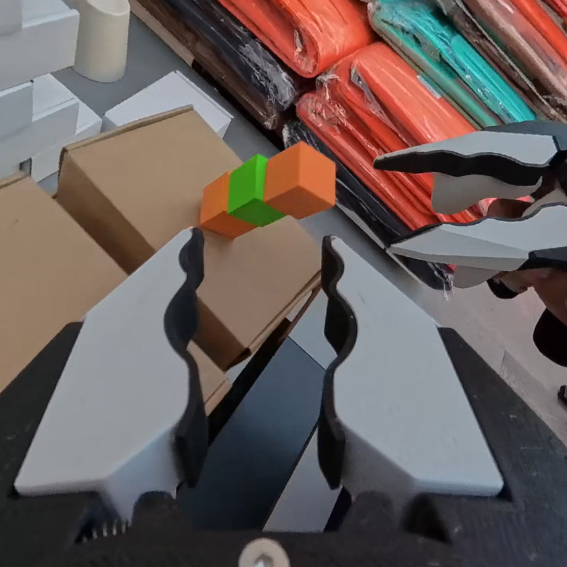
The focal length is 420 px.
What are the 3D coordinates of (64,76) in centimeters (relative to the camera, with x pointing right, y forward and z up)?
(-29.7, 55.9, 28.1)

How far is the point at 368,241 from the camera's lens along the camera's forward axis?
717 millimetres

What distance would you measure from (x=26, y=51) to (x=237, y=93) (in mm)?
385

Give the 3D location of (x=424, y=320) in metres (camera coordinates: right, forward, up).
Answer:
(0.032, 0.097, -0.008)

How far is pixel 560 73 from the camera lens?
0.740 meters

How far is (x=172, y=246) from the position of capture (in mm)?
118

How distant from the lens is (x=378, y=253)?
0.717 m

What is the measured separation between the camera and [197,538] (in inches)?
2.10

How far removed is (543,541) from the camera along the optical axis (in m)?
0.058

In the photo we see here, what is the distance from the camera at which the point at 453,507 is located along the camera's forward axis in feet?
0.201

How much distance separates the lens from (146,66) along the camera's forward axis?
646 mm

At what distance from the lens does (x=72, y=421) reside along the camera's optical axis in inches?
2.80

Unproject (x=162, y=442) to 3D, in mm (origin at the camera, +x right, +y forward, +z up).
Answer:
(-20, 68, -26)
